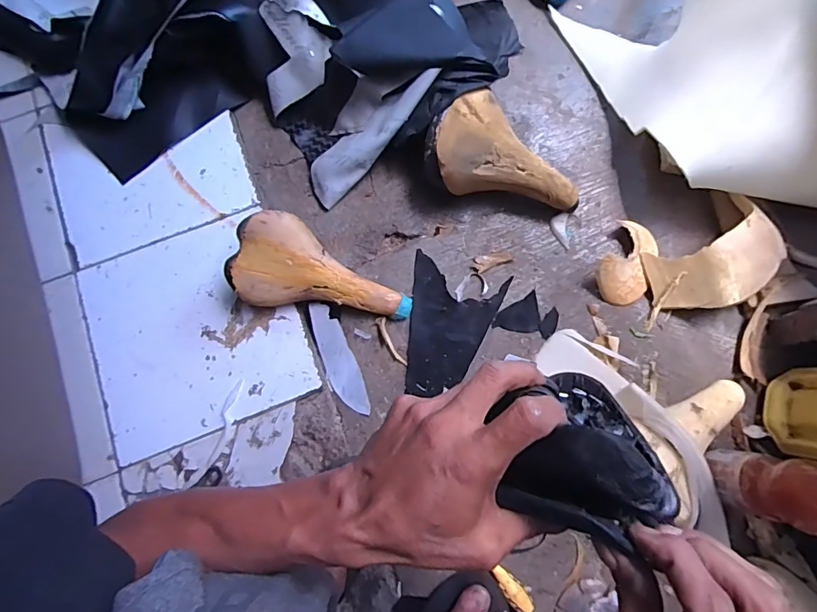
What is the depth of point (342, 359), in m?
0.651
